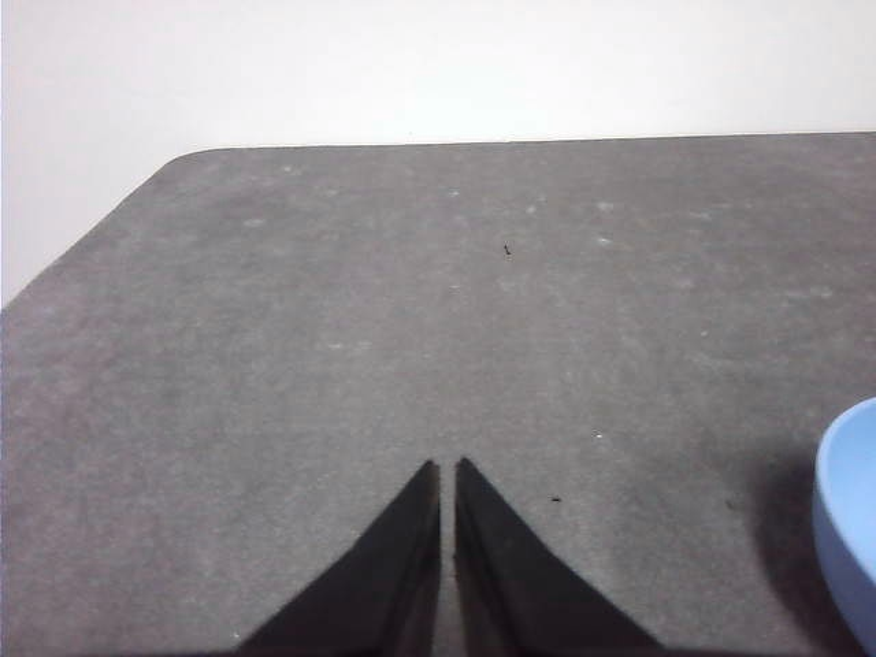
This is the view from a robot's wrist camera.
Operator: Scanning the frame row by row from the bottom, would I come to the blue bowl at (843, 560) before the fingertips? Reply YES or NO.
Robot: YES
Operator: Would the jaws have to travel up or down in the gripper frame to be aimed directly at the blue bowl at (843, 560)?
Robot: down
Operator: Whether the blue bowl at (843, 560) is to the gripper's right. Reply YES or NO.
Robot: YES
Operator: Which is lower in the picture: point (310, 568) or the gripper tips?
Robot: point (310, 568)
